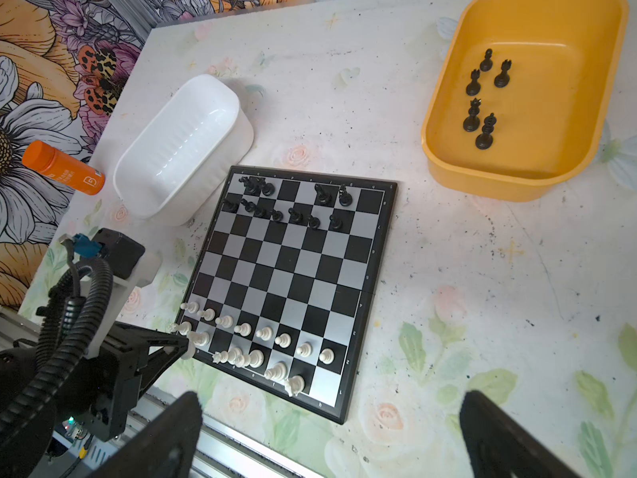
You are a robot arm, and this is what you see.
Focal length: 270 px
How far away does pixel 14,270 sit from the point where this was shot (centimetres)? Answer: 61.7 cm
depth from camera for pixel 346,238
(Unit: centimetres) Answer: 35.6 cm
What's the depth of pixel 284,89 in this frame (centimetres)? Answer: 50.9 cm
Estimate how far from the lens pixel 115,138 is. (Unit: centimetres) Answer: 64.9 cm
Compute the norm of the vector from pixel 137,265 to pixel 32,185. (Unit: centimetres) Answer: 62.4 cm
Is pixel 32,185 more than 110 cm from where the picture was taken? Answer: No
